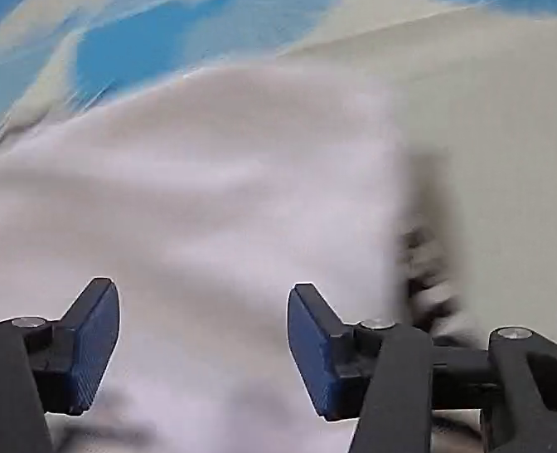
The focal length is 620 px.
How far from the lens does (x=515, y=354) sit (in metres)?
0.09

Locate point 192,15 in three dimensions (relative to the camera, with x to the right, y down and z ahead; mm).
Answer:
(-70, -175, 490)

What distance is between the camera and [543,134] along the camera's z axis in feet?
0.97

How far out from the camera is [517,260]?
0.27m

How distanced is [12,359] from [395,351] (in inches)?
2.25

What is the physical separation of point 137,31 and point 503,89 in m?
0.33

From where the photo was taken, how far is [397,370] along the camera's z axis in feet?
0.29

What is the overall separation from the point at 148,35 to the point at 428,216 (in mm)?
314

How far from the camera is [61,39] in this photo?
562mm

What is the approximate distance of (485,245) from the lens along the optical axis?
0.28 m

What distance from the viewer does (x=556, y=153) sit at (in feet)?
0.95

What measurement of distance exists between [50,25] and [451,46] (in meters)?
0.42

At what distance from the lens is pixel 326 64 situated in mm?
390

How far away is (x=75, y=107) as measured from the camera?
48.4cm

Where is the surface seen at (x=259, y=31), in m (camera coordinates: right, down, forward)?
(-0.012, -0.143, 0.441)

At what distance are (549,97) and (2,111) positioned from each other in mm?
464

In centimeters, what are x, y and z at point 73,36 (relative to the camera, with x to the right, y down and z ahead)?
(-19.7, -18.1, 55.4)
